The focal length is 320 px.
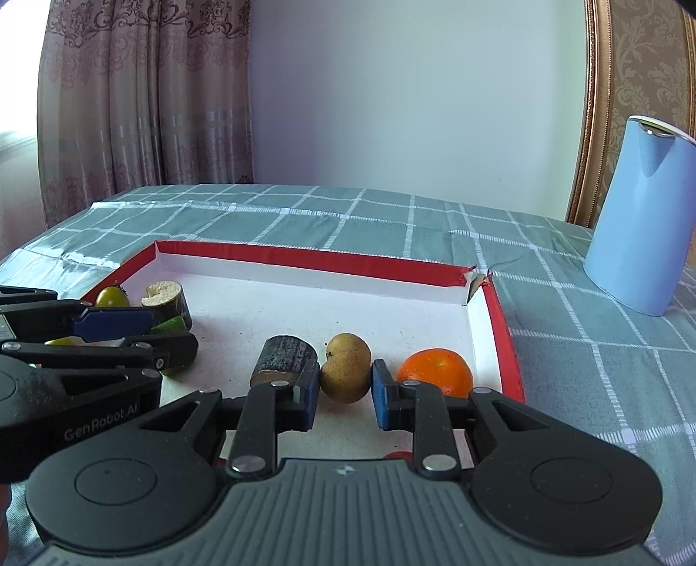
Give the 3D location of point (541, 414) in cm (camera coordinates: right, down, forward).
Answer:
(5.2, 3.3, 7.0)

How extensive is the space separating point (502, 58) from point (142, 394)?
1.10 meters

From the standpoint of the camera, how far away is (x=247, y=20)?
3.154 feet

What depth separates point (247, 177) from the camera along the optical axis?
1326mm

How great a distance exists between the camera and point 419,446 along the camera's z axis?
0.06 m

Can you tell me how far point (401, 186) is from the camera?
1073 millimetres

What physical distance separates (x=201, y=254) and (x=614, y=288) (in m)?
0.48

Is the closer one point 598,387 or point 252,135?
point 598,387

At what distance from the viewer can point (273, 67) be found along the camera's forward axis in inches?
41.13

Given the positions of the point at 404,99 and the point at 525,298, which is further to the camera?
the point at 404,99

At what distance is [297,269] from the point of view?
11.26 inches

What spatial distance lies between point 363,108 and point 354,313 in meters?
0.97

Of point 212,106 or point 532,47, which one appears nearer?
point 532,47

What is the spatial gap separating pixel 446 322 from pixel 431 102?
2.981ft

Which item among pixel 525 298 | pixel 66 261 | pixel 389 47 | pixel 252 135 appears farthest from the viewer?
pixel 252 135

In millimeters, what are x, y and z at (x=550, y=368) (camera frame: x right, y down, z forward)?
(158, 60, 208)

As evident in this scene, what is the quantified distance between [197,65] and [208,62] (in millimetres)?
44

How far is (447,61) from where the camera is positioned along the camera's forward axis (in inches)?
31.18

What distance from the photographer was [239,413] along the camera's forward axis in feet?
0.27

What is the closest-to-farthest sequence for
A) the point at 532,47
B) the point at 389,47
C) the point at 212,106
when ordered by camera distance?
the point at 532,47
the point at 389,47
the point at 212,106

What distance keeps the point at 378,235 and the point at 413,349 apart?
210 mm

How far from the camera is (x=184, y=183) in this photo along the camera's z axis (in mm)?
1001

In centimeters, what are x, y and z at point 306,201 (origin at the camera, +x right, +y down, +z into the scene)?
(-6.1, -14.5, 52.0)
